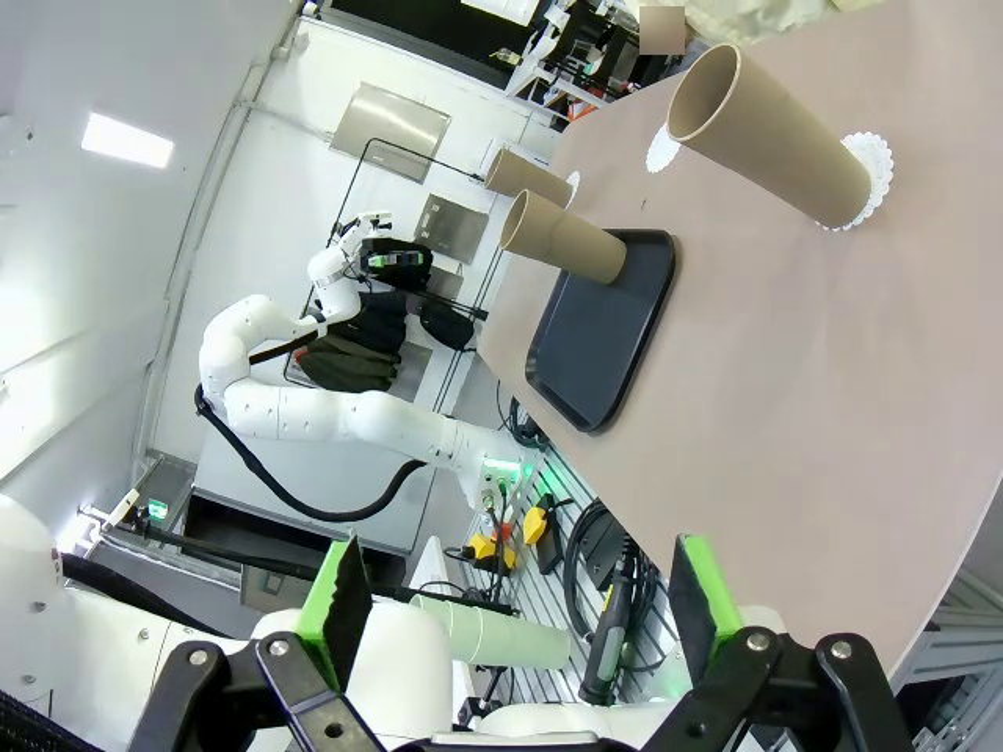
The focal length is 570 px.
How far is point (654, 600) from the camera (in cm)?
69.7
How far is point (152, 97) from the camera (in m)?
2.421
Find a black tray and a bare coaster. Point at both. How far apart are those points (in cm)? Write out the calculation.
Black tray: at (605, 329), depth: about 74.2 cm
Bare coaster: at (662, 154), depth: about 73.5 cm
Gap in the image plane: about 26.9 cm
Depth gap = 74.2 - 73.5 = 0.7 cm
Straight-line distance = sqrt(gap in the image plane^2 + depth gap^2) = sqrt(26.9^2 + 0.7^2) = 26.9 cm
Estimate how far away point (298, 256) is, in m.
4.246
